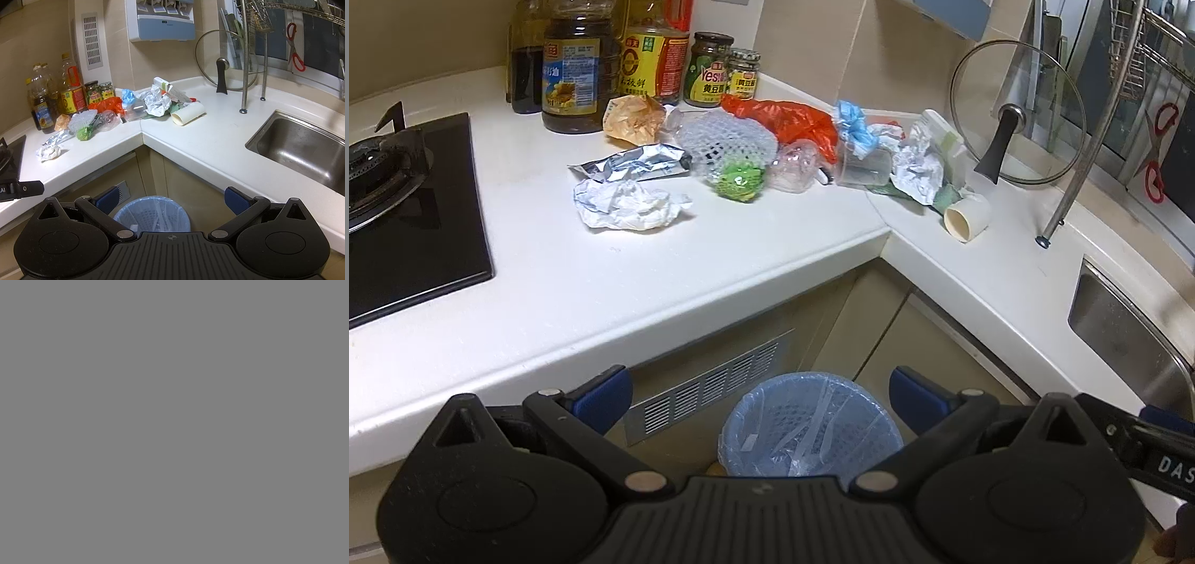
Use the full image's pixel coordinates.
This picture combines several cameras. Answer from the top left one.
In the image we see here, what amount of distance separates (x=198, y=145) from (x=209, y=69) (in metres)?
0.64

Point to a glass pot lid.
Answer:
(224, 62)

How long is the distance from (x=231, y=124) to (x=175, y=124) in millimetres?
164

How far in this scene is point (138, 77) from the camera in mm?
590

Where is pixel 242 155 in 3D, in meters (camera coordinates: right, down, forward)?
(0.155, 0.016, 0.324)

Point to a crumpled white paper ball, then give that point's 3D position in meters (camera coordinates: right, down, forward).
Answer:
(49, 152), at (-0.326, 0.012, 0.343)

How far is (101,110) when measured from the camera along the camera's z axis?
0.52m

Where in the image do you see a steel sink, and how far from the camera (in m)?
(301, 148), 0.499 m

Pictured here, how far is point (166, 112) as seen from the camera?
1.687 ft

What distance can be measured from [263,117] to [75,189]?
619 millimetres

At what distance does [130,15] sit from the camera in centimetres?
41.4

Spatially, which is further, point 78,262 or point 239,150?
point 239,150

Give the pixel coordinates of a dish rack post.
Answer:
(244, 64)

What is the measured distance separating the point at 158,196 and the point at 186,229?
155 mm

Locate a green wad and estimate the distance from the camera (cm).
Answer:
(84, 133), 40.6 cm

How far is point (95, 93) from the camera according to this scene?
2.083 ft

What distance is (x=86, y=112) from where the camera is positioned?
476 mm

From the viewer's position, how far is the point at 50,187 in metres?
0.29

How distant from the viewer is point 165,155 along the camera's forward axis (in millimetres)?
397

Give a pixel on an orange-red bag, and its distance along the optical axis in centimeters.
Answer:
(108, 104), 51.2 centimeters

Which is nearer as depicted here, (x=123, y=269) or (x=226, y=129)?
(x=123, y=269)

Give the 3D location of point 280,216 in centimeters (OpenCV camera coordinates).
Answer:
(5.4, 3.4, 6.1)

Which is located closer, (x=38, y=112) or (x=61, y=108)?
(x=38, y=112)
